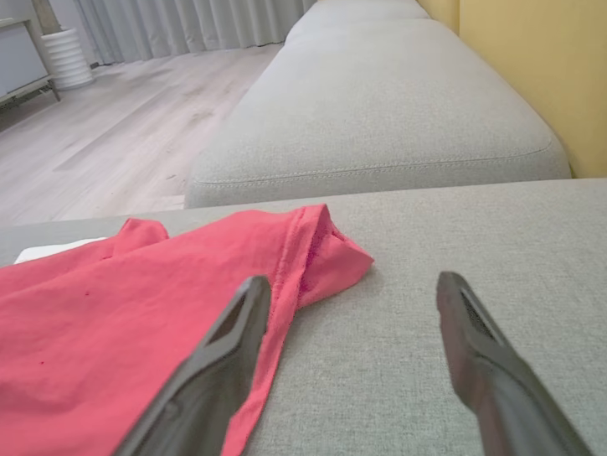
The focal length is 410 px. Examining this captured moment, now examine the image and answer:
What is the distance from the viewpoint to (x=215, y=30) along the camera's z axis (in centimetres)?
355.0

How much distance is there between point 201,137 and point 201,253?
5.343 ft

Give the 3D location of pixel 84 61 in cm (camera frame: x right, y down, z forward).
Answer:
(-155.4, -118.0, 315.1)

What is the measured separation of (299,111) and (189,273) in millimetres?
483

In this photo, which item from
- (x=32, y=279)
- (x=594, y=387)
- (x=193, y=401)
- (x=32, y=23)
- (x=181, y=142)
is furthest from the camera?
(x=32, y=23)

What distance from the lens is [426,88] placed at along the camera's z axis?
685 mm

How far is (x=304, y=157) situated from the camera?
0.58 metres

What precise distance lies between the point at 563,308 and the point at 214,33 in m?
3.82

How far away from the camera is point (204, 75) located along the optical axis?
2846mm

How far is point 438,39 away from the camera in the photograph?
1025 mm

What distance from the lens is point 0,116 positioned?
2763 millimetres

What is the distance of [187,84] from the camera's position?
2701mm

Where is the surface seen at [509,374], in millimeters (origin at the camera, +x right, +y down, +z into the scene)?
(37, 27, 70)

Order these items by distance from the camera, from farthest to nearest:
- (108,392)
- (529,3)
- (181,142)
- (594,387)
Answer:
(181,142) → (529,3) → (108,392) → (594,387)

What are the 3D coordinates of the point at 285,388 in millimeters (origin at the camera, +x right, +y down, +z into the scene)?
(-10, 87, 221)

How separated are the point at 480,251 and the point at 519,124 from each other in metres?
0.36

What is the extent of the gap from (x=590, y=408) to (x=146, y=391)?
0.23 metres

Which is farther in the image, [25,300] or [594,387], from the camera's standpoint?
[25,300]

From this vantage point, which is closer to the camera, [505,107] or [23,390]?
[23,390]

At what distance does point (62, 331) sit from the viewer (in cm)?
25.3

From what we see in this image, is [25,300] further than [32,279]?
No

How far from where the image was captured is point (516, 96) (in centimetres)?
66.4

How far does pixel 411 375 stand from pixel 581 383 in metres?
0.09
